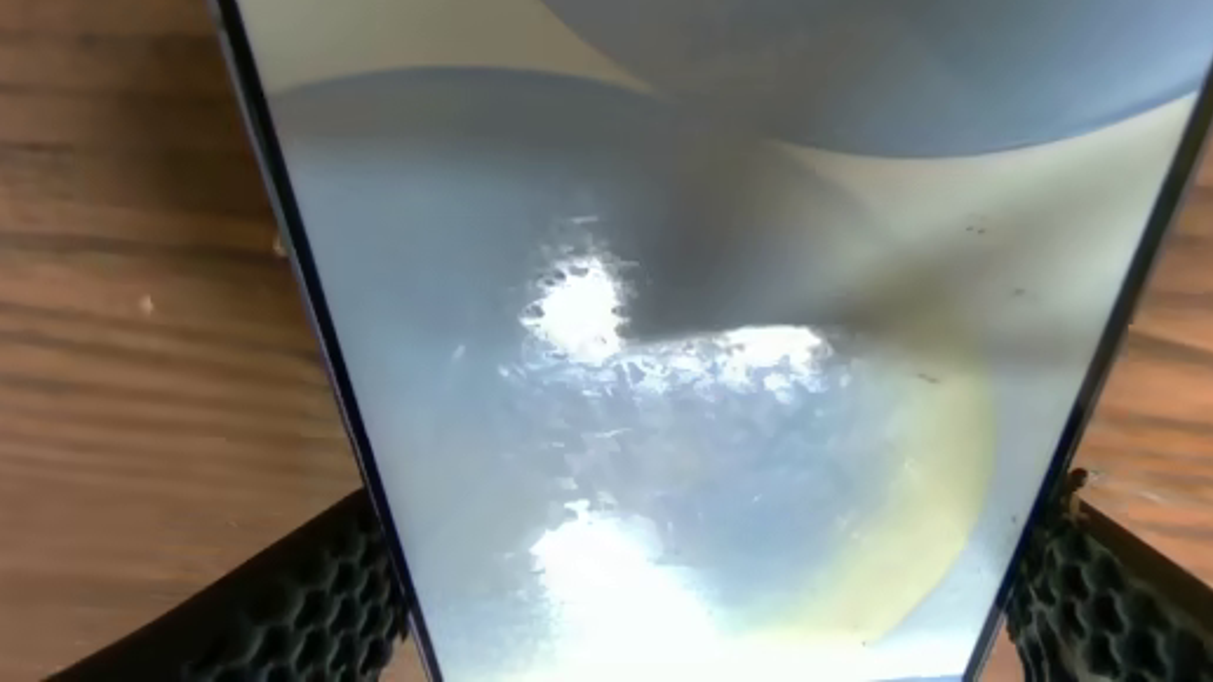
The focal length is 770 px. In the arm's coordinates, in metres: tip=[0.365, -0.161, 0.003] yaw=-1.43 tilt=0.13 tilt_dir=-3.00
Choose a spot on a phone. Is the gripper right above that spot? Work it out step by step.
Phone: pixel (732, 116)
Where the gripper would land: (671, 529)
Gap right in the picture ≈ 0.004 m
Gap up in the picture ≈ 0.058 m
Picture right, in the arm's axes = (cos(yaw), sin(yaw)) = (cos(-1.43), sin(-1.43)) = (0.140, -0.990)
Picture up, in the arm's axes = (-sin(yaw), cos(yaw)) = (0.990, 0.140)
Move = gap right × picture right + gap up × picture up = 0.004 × (0.140, -0.990) + 0.058 × (0.990, 0.140) = (0.058, 0.004) m
Target = tip + move = (0.365, -0.161) + (0.058, 0.004) = (0.423, -0.157) m
Length of the move = √(0.058² + 0.004²) = 0.058 m
Lined up (within 0.02 m)? 0.058 ≥ 0.02, so no
